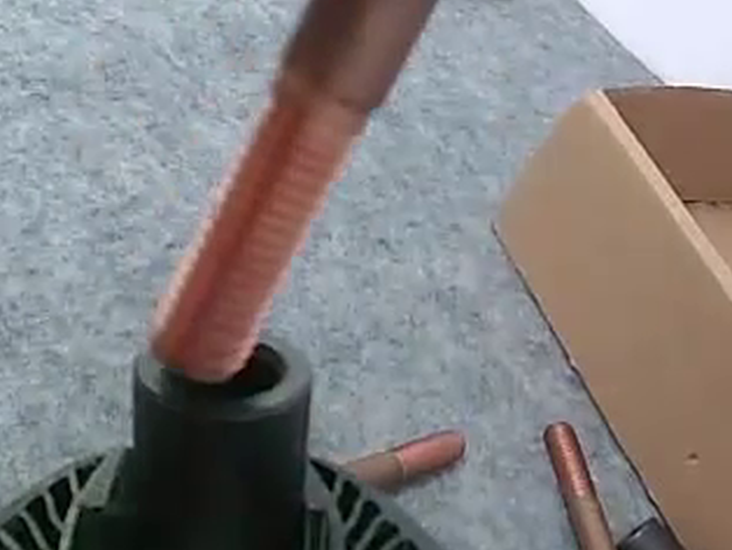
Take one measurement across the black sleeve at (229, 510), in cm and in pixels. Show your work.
Actual span ≈ 2.2 cm
Opposite edges: (109, 499), (304, 517)
Apparent span = √((304 - 109)² + (517 - 499)²) = 196 px
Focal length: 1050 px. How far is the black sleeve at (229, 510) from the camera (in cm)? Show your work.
Depth = focal length × actual span / apparent span = 1050 × 2.2 / 196 = 11.8 cm
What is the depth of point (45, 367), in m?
0.290
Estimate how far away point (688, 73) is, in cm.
50.8
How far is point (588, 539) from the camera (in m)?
0.308
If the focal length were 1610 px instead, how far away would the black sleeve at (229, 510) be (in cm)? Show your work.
Depth = focal length × actual span / apparent span = 1610 × 2.2 / 196 = 18.1 cm
